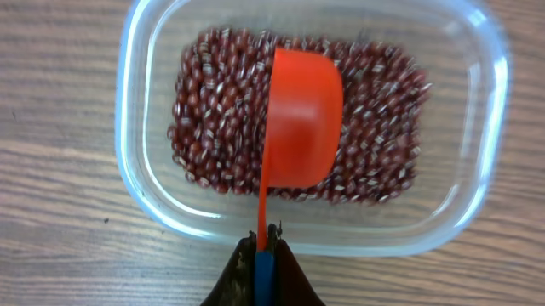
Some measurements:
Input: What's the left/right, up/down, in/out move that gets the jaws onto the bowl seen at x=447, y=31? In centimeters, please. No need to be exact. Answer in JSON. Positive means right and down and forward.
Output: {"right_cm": 12, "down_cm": -7, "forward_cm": 13}
